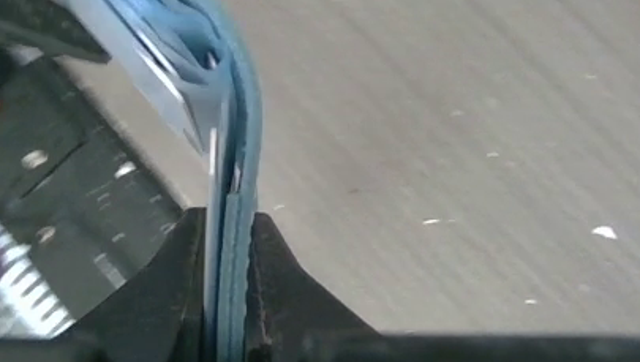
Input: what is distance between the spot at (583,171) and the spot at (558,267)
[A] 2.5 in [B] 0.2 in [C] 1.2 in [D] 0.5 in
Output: A
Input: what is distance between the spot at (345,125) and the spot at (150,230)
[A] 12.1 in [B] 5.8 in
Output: B
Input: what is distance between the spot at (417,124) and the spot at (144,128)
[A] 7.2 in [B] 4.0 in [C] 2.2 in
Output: A
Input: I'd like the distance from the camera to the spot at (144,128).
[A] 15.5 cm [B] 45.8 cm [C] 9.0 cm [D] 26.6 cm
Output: B
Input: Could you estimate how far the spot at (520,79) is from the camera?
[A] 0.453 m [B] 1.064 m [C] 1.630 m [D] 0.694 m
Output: A
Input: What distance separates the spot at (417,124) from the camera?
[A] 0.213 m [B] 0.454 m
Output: B
